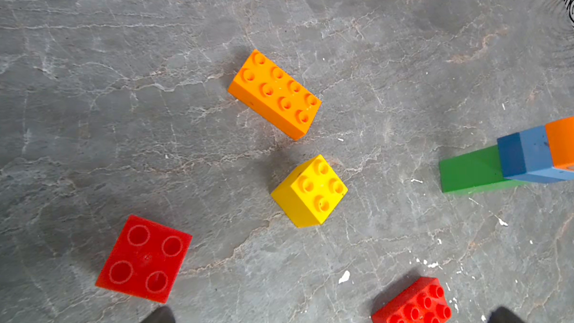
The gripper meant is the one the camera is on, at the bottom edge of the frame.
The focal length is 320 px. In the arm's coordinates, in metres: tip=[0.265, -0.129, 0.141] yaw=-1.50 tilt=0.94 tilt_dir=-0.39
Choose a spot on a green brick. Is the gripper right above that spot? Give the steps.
Green brick: at (472, 173)
Spot straight below the gripper: (223, 286)
Error right in the image ≈ 0.207 m
Error up in the image ≈ 0.085 m
Image right, in the arm's axes = (cos(yaw), sin(yaw)) = (cos(-1.50), sin(-1.50)) = (0.071, -0.997)
Image up, in the arm's axes = (-sin(yaw), cos(yaw)) = (0.997, 0.071)
Move = error right * image right + error up * image up = 0.207 * (0.071, -0.997) + 0.085 * (0.997, 0.071) = (0.099, -0.200) m
Target = tip + move = (0.265, -0.129) + (0.099, -0.200) = (0.364, -0.329) m
Distance to move = sqrt(0.099^2 + (-0.200)^2) = 0.223 m
Lined up (within 0.02 m)? 0.223 >= 0.02, so no
